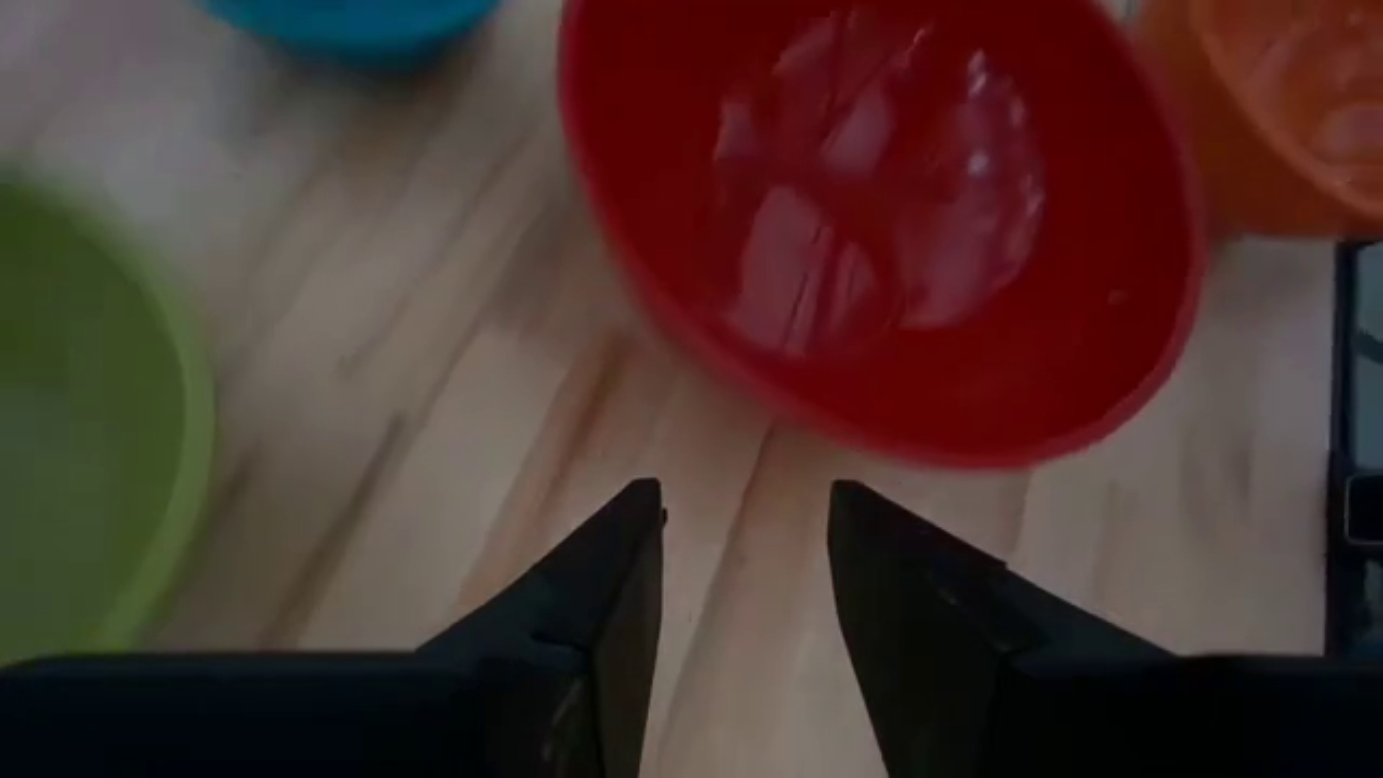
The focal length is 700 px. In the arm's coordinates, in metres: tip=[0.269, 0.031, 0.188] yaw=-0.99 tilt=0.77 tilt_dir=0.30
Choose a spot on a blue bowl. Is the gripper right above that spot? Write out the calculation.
Blue bowl: pixel (361, 35)
Where the gripper would land: (600, 616)
Gap right in the picture ~ -0.110 m
Gap up in the picture ~ 0.198 m
Picture right, in the arm's axes = (cos(yaw), sin(yaw)) = (cos(-0.99), sin(-0.99)) = (0.549, -0.836)
Picture up, in the arm's axes = (-sin(yaw), cos(yaw)) = (0.836, 0.549)
Move = gap right * picture right + gap up * picture up = -0.110 * (0.549, -0.836) + 0.198 * (0.836, 0.549) = (0.105, 0.201) m
Target = tip + move = (0.269, 0.031) + (0.105, 0.201) = (0.374, 0.232) m
Distance to move = sqrt(0.105**2 + 0.201**2) = 0.227 m
Lined up (within 0.02 m)? 0.227 >= 0.02, so no
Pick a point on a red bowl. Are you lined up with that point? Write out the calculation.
Red bowl: pixel (887, 171)
Where the gripper would land: (600, 616)
Gap right in the picture ~ 0.116 m
Gap up in the picture ~ 0.197 m
Picture right, in the arm's axes = (cos(yaw), sin(yaw)) = (cos(-0.99), sin(-0.99)) = (0.549, -0.836)
Picture up, in the arm's axes = (-sin(yaw), cos(yaw)) = (0.836, 0.549)
Move = gap right * picture right + gap up * picture up = 0.116 * (0.549, -0.836) + 0.197 * (0.836, 0.549) = (0.228, 0.011) m
Target = tip + move = (0.269, 0.031) + (0.228, 0.011) = (0.497, 0.042) m
Distance to move = sqrt(0.228**2 + 0.011**2) = 0.228 m
Lined up (within 0.02 m)? 0.228 >= 0.02, so no
